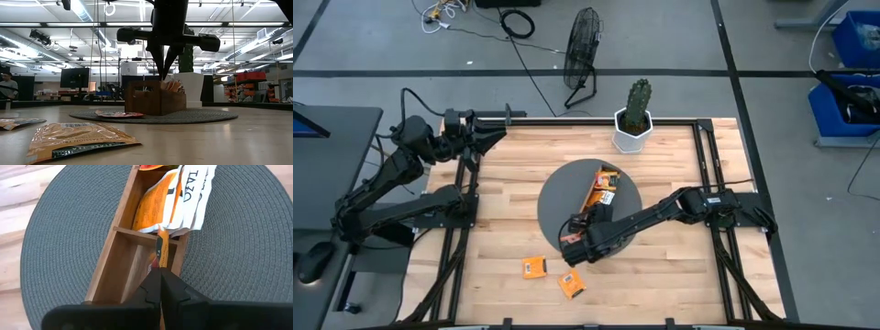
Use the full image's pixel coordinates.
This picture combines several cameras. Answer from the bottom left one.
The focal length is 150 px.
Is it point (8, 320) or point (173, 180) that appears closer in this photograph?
point (173, 180)

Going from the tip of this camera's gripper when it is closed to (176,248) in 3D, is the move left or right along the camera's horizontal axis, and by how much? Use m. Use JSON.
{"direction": "right", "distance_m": 0.019}

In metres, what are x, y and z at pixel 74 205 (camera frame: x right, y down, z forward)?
(-0.111, -0.068, 0.231)

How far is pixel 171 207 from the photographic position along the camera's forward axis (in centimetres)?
12.3

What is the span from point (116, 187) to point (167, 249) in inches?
6.06

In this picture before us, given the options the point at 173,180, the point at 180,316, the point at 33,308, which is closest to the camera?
the point at 180,316

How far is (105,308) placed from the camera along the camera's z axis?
35 mm

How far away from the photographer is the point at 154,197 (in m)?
0.15

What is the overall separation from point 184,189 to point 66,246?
18.0 centimetres

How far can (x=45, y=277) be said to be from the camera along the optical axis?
208mm

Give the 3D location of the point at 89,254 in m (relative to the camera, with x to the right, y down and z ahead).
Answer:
(-0.078, 0.008, 0.206)

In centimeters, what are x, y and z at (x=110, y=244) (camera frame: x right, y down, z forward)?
(-3.5, -0.4, 14.9)

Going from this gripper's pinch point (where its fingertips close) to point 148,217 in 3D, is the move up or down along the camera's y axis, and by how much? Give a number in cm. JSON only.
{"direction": "up", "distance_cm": 5.0}

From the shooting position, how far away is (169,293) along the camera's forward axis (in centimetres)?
7.5

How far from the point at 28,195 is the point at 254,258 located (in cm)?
35.4

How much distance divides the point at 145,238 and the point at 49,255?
15.6cm

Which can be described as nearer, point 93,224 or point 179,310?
point 179,310

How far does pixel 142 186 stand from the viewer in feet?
0.59

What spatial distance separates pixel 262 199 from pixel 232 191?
0.04m

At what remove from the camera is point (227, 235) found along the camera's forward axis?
0.593 ft

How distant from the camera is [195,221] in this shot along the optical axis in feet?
0.37

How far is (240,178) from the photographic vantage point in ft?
0.64

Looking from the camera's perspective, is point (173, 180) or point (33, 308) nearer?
point (173, 180)

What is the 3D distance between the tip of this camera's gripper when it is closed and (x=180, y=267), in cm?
3.3

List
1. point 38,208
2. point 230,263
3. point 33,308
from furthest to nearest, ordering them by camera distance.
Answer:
point 38,208, point 33,308, point 230,263

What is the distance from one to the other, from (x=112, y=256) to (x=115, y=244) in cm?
1.3

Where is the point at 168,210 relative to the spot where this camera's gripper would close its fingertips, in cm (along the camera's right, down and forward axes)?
(0.9, -5.0, 1.5)
